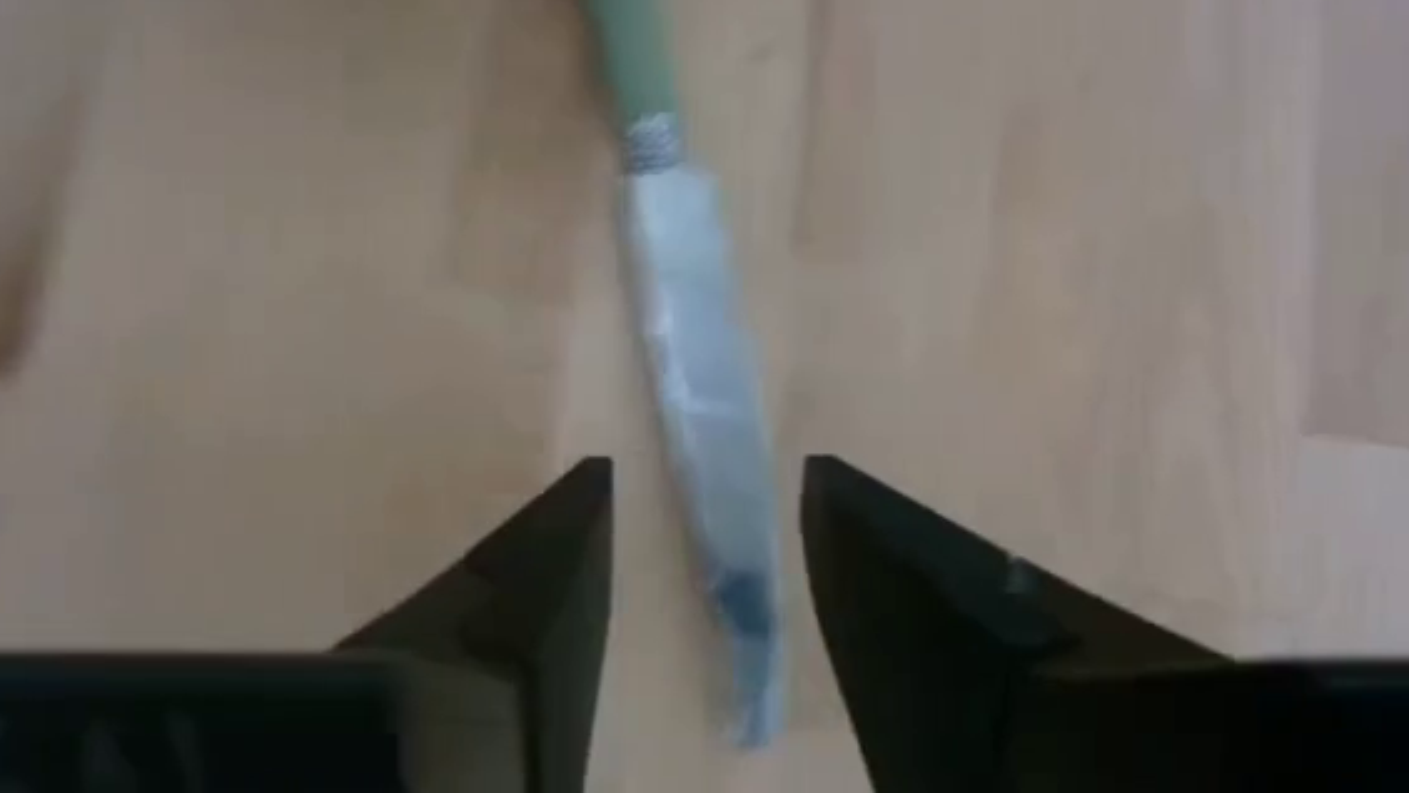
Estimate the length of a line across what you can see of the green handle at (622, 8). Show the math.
True size: about 1.4 cm
Opposite edges: (593, 13), (657, 4)
Size in pixels = sqrt((657 - 593)^2 + (13 - 4)^2) = 65 px
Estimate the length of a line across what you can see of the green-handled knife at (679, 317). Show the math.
True size: about 2.1 cm
Opposite edges: (642, 326), (740, 304)
Size in pixels = sqrt((740 - 642)^2 + (326 - 304)^2) = 100 px
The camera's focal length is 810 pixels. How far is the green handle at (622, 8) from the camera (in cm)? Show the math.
Depth = focal length * true size / size in pixels = 810 * 1.4 / 65 = 17.4 cm
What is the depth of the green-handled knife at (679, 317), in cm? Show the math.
Depth = focal length * true size / size in pixels = 810 * 2.1 / 100 = 17.0 cm
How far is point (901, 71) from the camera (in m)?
0.182
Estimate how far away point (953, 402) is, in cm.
17.6
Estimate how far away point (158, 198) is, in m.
0.142
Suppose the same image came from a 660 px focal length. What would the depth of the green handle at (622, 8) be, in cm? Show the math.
Depth = focal length * true size / size in pixels = 660 * 1.4 / 65 = 14.2 cm
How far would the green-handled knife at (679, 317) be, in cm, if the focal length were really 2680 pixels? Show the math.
Depth = focal length * true size / size in pixels = 2680 * 2.1 / 100 = 56.3 cm
